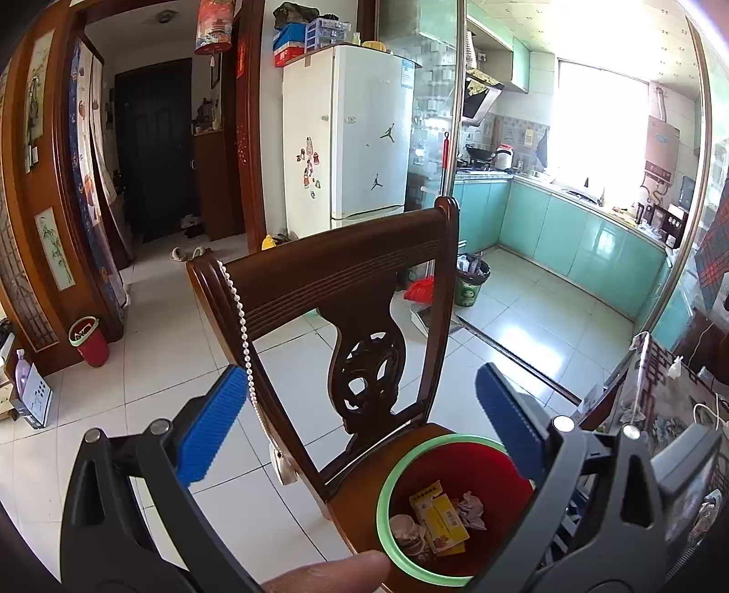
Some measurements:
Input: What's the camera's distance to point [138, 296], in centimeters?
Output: 170.2
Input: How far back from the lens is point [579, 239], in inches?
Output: 76.0
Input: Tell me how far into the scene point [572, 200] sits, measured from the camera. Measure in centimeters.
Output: 188.1
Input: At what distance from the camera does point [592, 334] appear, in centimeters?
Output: 152.4
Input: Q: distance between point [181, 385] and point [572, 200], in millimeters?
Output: 3117
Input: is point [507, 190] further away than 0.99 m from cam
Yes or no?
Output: yes
